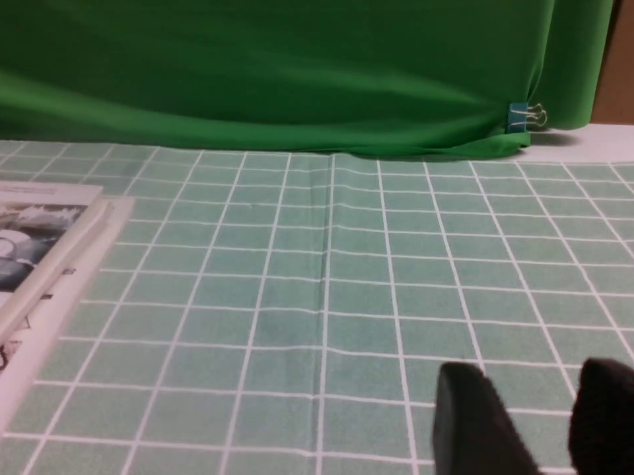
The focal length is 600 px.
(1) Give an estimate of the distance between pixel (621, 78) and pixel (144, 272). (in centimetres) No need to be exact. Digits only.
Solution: 57
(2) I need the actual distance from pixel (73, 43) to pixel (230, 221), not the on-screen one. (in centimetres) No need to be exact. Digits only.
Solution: 27
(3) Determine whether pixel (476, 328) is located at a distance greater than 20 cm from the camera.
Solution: Yes.
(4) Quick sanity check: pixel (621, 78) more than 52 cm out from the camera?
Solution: Yes.
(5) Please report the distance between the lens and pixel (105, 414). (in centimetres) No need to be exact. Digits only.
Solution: 31
